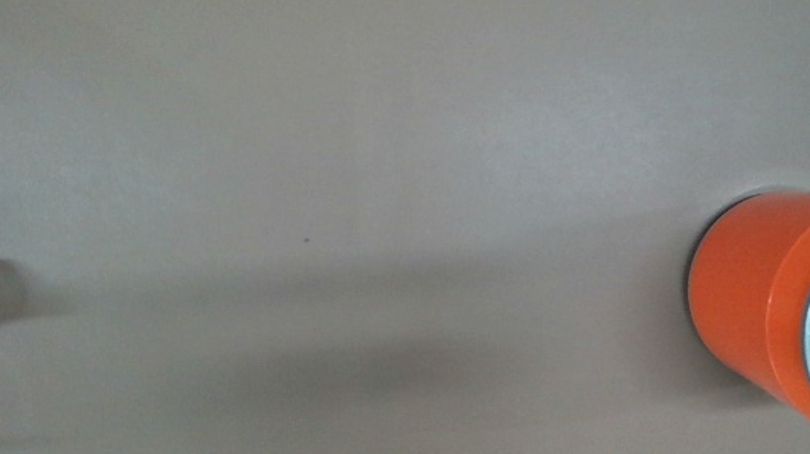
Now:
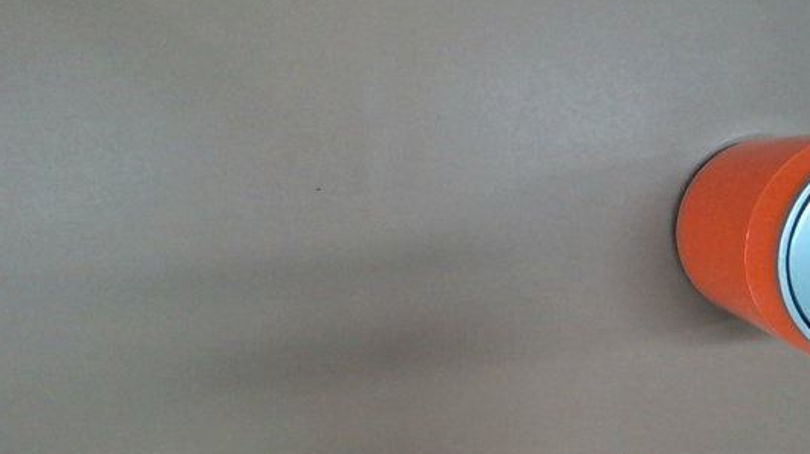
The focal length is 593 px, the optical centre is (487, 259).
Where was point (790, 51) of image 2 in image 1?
[809, 101]
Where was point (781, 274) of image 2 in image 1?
[808, 348]
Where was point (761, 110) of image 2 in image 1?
[778, 162]
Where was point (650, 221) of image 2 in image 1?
[659, 277]
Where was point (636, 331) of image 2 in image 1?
[643, 395]
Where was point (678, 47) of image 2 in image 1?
[690, 95]
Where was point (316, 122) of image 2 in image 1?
[306, 166]
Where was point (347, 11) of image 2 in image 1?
[341, 51]
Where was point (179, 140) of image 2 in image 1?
[160, 182]
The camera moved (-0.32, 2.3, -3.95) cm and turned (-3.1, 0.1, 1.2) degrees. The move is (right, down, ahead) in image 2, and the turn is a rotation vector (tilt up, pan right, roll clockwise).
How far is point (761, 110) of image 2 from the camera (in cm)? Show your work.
In image 1: (778, 162)
Lens distortion: small
Without the rotation = (778, 162) rotated by (3.1, -0.1, -1.2) degrees = (777, 123)
Disparity in x = 777 - 761 = 16 px
Pixels from centre = 777 - 487 = 290 px
Depth = (focal length × move right - pixels from centre × move ahead) / disparity = (593 × (-0.32) - 290 × (-3.95)) / 16 = (-189.76 - (-1145.5)) / 16 = 955.74 / 16 = 59.7 cm
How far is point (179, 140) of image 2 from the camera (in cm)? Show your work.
In image 1: (160, 182)
Lens distortion: small
Without the rotation = (160, 182) rotated by (3.1, -0.1, -1.2) degrees = (154, 156)
Disparity in x = 154 - 179 = -25 px
Pixels from centre = 154 - 487 = -333 px
Depth = (focal length × move right - pixels from centre × move ahead) / disparity = (593 × (-0.32) - (-333) × (-3.95)) / (-25) = (-189.76 - 1315.35) / (-25) = -1505.11 / (-25) = 60.2 cm
